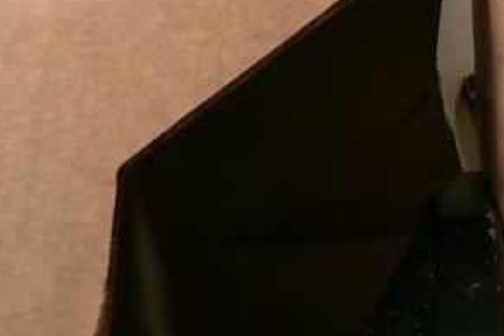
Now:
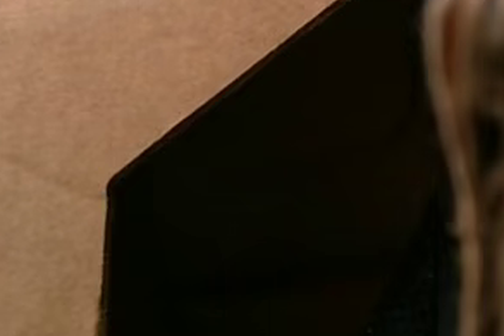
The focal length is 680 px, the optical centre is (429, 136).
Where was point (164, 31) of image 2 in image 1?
moved
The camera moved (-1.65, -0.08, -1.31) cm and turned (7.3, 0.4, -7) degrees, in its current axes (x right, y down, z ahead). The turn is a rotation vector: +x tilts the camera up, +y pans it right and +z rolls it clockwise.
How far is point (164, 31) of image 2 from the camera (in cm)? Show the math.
Same point in image 1: it moved, so can't triangulate
Depth ≈ 6.5 cm
